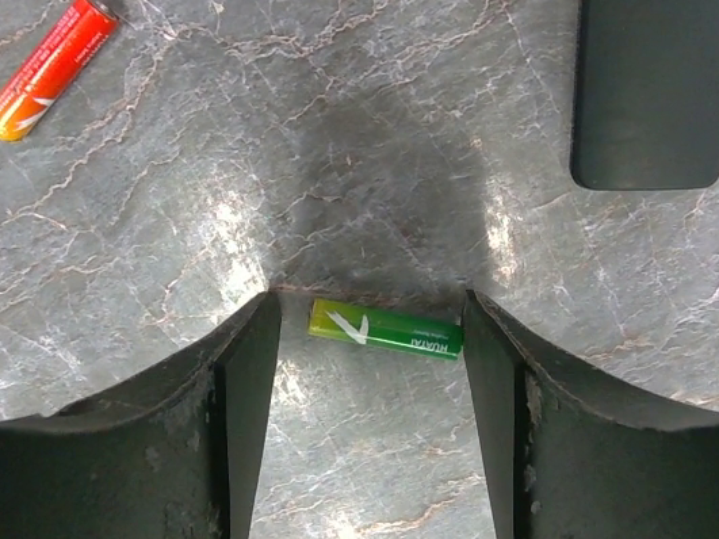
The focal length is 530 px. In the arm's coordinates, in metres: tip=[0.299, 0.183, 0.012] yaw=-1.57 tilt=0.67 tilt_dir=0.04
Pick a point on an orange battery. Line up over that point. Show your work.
Orange battery: pixel (88, 23)
Where the gripper would land: (368, 306)
Offset right in the image ≈ -0.067 m
Offset up in the image ≈ 0.074 m
Image right, in the arm's axes = (cos(yaw), sin(yaw)) = (cos(-1.57), sin(-1.57)) = (0.001, -1.000)
Image up, in the arm's axes = (-sin(yaw), cos(yaw)) = (1.000, 0.001)
Move = offset right × image right + offset up × image up = -0.067 × (0.001, -1.000) + 0.074 × (1.000, 0.001) = (0.074, 0.067) m
Goal = tip + move = (0.299, 0.183) + (0.074, 0.067) = (0.373, 0.250) m
Length of the move = √(0.074² + 0.067²) = 0.100 m
Lined up before the move (within 0.02 m)? 0.100 ≥ 0.02, so no
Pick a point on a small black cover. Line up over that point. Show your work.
Small black cover: pixel (664, 14)
Where the gripper would land: (368, 306)
Offset right in the image ≈ 0.073 m
Offset up in the image ≈ 0.076 m
Image right, in the arm's axes = (cos(yaw), sin(yaw)) = (cos(-1.57), sin(-1.57)) = (0.001, -1.000)
Image up, in the arm's axes = (-sin(yaw), cos(yaw)) = (1.000, 0.001)
Move = offset right × image right + offset up × image up = 0.073 × (0.001, -1.000) + 0.076 × (1.000, 0.001) = (0.076, -0.073) m
Goal = tip + move = (0.299, 0.183) + (0.076, -0.073) = (0.375, 0.110) m
Length of the move = √(0.076² + (-0.073)²) = 0.105 m
Lined up before the move (within 0.02 m)? 0.105 ≥ 0.02, so no
